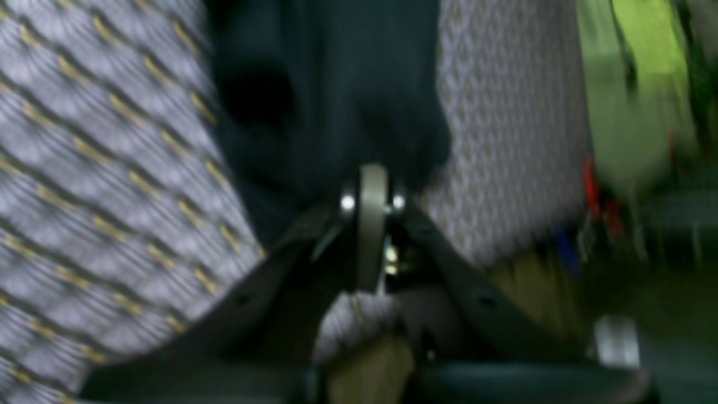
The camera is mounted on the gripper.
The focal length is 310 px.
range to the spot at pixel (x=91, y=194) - 16 centimeters.
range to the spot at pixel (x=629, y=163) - 56 centimeters.
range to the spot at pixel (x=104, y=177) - 16 centimeters.
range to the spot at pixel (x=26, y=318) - 14 centimeters.
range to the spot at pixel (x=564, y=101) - 44 centimeters.
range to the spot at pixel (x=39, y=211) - 15 centimeters.
